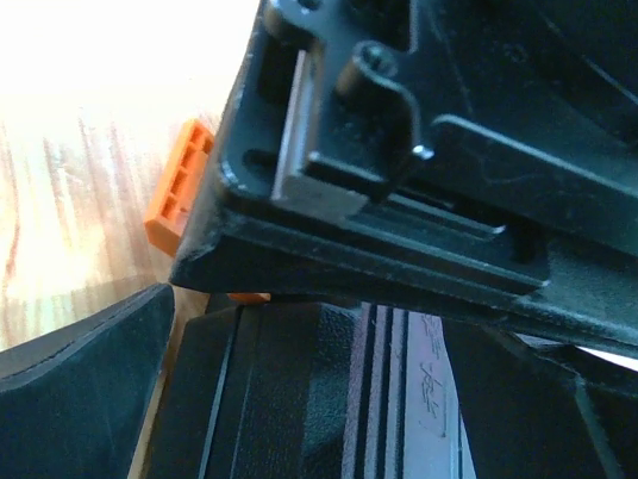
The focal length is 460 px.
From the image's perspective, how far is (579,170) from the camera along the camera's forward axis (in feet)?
0.177

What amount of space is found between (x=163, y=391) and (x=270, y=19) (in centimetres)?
13.2

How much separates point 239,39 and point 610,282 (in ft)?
0.667

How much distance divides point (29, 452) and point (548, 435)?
88 mm

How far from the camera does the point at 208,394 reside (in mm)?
139

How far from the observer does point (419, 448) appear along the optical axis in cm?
15.8

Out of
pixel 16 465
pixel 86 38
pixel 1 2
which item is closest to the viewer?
pixel 16 465

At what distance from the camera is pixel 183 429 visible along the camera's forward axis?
138 millimetres

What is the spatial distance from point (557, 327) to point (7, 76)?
0.154 metres

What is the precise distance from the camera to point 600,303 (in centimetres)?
7.9

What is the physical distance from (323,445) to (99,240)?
0.092 metres

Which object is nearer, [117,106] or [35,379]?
[35,379]

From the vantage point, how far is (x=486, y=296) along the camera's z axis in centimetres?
7.1

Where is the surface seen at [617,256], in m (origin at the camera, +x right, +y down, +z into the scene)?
(0.056, 0.003, 0.086)

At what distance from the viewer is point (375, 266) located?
0.066 meters

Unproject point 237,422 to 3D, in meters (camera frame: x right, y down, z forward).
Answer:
(-0.023, 0.051, 0.129)

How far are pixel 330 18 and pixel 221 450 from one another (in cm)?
11.5

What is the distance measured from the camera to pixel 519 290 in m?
0.070

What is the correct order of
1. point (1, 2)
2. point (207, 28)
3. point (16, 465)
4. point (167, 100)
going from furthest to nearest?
1. point (207, 28)
2. point (167, 100)
3. point (1, 2)
4. point (16, 465)

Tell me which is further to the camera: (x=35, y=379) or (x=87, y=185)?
(x=87, y=185)

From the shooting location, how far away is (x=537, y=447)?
0.082 meters

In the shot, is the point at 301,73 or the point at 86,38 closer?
the point at 301,73

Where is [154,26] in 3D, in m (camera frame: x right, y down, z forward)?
(-0.065, -0.084, 0.182)
